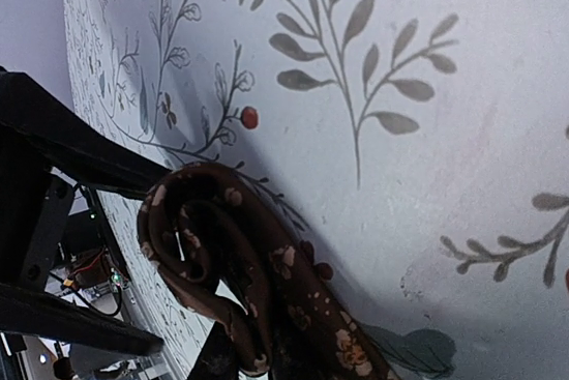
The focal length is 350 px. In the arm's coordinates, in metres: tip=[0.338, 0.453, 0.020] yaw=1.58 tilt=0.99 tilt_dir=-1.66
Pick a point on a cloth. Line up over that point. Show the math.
Cloth: pixel (208, 231)
Where the gripper would land: (276, 308)
Error right in the picture ≈ -0.012 m
Error up in the picture ≈ 0.028 m
Picture right, in the arm's axes = (cos(yaw), sin(yaw)) = (cos(1.58), sin(1.58)) = (-0.009, 1.000)
Picture up, in the arm's axes = (-sin(yaw), cos(yaw)) = (-1.000, -0.009)
Move = error right × picture right + error up × picture up = -0.012 × (-0.009, 1.000) + 0.028 × (-1.000, -0.009) = (-0.028, -0.012) m
Target = tip + move = (0.338, 0.453) + (-0.028, -0.012) = (0.310, 0.441) m
Length of the move = √((-0.028)² + (-0.012)²) = 0.030 m
Already lined up (within 0.02 m)? 0.030 ≥ 0.02, so no
